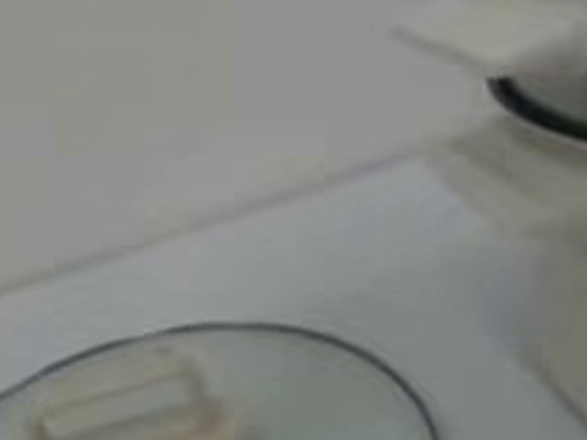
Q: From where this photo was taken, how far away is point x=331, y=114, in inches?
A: About 27.9 inches from the camera.
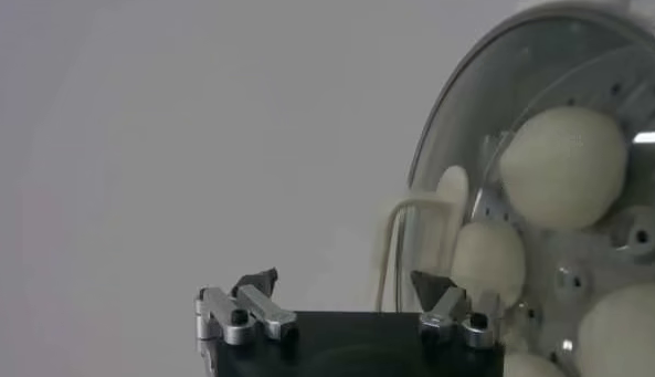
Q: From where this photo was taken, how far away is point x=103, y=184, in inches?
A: About 19.3 inches from the camera.
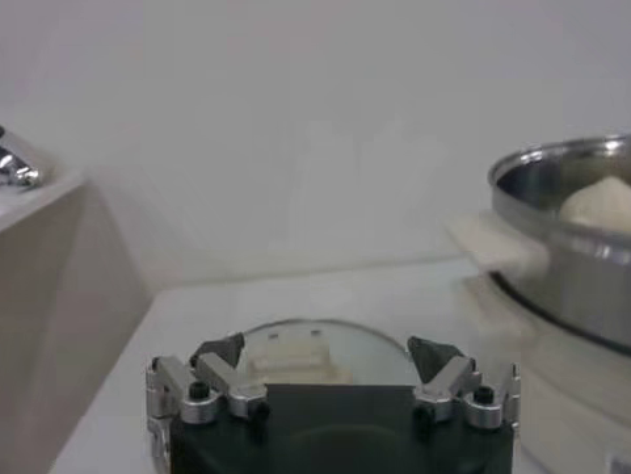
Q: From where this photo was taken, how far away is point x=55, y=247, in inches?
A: About 27.0 inches from the camera.
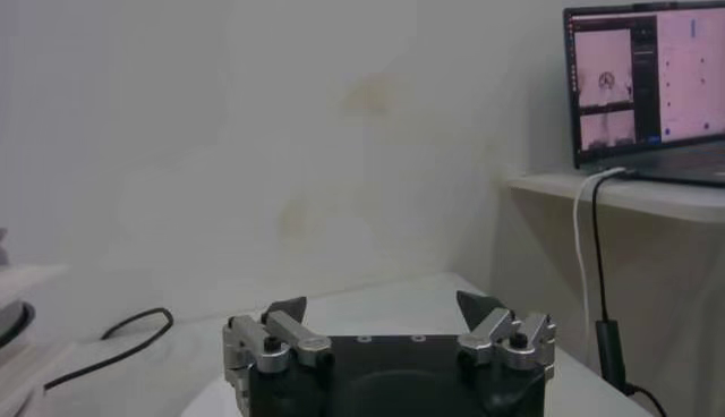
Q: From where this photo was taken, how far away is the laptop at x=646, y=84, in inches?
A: About 25.6 inches from the camera.
